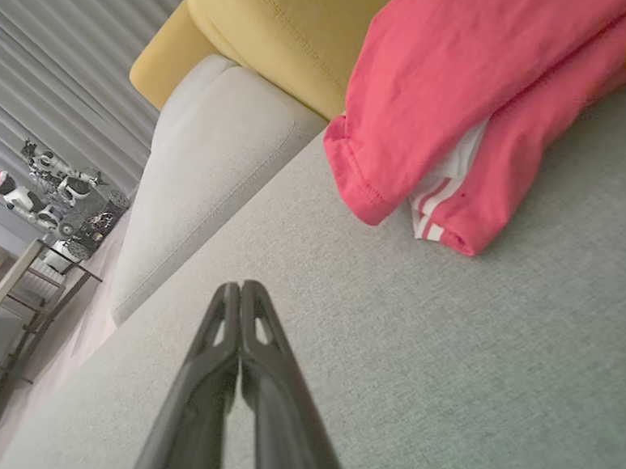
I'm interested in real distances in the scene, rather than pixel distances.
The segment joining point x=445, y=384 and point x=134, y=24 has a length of 3883 millimeters.
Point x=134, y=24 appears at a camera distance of 3234 millimeters.
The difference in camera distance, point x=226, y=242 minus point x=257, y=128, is -305 millimeters.
